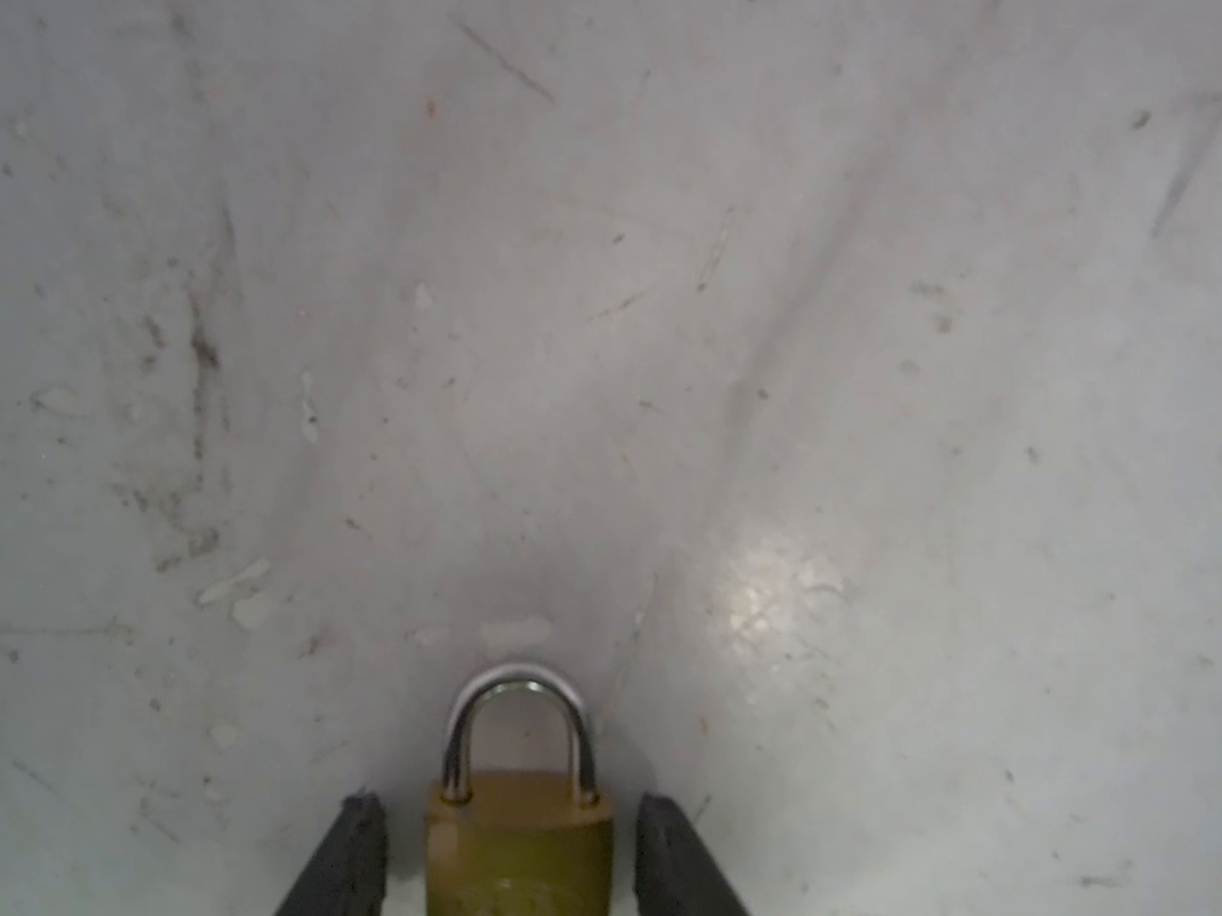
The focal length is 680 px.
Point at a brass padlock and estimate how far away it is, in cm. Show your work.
Location: (518, 826)
Edges: (427, 832), (611, 832)
Span in pixels = 611 - 427 = 184 px
True span ≈ 2.4 cm
Distance = focal length * true span / span in pixels = 680 * 2.4 / 184 = 8.9 cm
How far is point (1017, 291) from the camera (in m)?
0.084
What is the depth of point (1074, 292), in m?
0.084
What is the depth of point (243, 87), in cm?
8.2
